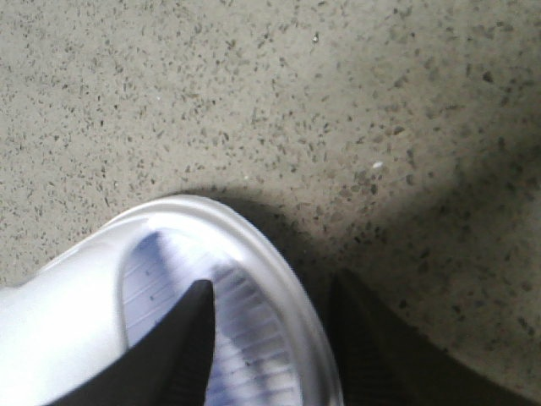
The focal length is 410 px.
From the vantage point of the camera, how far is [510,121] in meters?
0.109

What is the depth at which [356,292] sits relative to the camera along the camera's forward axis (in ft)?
0.327

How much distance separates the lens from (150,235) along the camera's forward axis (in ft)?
0.429

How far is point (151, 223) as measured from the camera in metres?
0.128

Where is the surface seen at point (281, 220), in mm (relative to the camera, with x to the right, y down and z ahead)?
(2, 9, 139)

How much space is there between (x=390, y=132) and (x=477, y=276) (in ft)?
0.151

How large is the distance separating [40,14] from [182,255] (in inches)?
6.60

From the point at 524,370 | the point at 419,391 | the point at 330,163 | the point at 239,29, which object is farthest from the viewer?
the point at 239,29

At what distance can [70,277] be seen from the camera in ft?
0.405

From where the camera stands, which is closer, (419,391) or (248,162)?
(419,391)

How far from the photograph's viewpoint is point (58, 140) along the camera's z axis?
0.654 feet

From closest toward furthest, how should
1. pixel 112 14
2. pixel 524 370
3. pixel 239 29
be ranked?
pixel 524 370 → pixel 239 29 → pixel 112 14

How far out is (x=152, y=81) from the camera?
172mm

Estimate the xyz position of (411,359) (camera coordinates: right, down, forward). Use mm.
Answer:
(24, 29, 73)

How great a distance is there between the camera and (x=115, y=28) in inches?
7.29

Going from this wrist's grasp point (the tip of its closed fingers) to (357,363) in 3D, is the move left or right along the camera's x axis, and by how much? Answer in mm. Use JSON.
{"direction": "right", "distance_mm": 18}

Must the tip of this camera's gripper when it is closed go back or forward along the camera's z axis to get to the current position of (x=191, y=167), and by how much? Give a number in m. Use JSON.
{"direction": "forward", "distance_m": 0.042}

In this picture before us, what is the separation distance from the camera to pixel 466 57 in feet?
0.377

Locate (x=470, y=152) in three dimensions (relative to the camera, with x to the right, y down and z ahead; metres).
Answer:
(0.053, -0.011, 0.113)

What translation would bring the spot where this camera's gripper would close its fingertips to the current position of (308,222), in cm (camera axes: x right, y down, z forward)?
(1.0, -2.2, 1.7)

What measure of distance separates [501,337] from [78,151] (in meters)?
0.180

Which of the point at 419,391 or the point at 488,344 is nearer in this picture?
the point at 419,391

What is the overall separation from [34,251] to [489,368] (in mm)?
197

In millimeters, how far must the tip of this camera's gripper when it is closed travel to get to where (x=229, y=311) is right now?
14

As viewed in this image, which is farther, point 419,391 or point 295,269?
point 295,269

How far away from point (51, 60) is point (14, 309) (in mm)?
132
